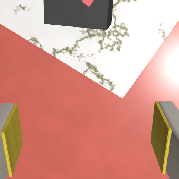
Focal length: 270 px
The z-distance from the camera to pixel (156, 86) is 470 mm.
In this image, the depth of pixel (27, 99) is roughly 542 mm.
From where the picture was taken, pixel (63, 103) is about 527 mm away.
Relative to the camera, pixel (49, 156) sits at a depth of 590 mm.
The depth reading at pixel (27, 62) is 508 mm.
